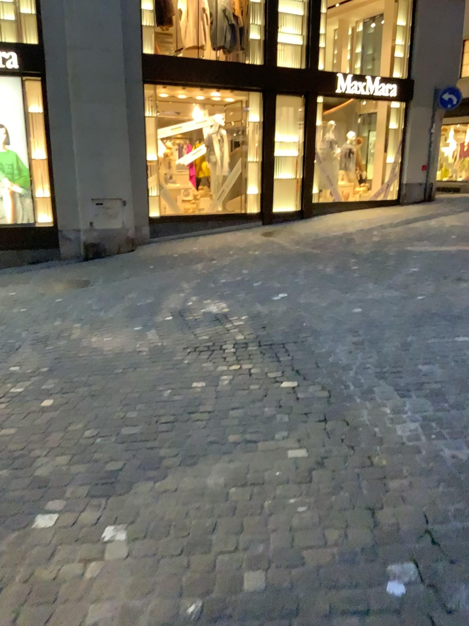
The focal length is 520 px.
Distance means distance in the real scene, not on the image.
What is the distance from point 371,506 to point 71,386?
2.36 meters

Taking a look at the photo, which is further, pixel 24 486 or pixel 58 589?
pixel 24 486

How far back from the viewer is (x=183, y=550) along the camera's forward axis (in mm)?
1901

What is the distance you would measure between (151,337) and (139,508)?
2685mm

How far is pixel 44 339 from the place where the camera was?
496cm

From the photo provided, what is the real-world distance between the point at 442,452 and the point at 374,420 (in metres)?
0.43

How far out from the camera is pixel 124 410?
320 cm

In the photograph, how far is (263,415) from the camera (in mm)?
2969

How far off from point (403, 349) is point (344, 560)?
7.63 ft

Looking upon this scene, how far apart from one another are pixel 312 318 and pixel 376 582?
334 cm

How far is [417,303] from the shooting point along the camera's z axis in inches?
197

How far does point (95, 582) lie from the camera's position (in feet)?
5.80

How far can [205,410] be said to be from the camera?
3.10m

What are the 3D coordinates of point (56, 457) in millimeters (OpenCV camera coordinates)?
(-906, 772, 2660)

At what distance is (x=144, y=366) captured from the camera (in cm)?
401

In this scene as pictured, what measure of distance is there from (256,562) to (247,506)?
0.34 m

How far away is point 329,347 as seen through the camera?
13.4 ft

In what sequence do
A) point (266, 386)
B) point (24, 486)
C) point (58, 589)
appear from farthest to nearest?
point (266, 386)
point (24, 486)
point (58, 589)

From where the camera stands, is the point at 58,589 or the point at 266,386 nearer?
the point at 58,589

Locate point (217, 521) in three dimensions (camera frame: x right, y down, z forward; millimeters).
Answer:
(-64, 848, 2059)

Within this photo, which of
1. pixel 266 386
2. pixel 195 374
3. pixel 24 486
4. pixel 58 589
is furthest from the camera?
pixel 195 374

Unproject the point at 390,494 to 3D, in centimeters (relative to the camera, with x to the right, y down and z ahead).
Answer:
(65, 78, 215)
